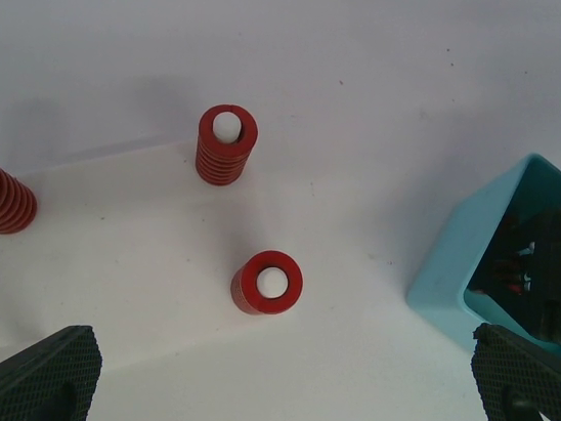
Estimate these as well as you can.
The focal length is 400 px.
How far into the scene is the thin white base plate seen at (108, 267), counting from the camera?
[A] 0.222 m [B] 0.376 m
[A] 0.222 m
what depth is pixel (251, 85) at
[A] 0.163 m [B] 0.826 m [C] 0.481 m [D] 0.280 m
[D] 0.280 m
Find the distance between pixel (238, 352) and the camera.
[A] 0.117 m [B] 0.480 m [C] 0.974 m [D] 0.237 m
[D] 0.237 m
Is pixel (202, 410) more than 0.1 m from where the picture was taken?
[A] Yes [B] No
[A] Yes
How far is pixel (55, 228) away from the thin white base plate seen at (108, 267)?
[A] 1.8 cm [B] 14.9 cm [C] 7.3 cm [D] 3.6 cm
[D] 3.6 cm
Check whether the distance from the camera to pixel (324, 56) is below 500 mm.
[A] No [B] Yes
[B] Yes
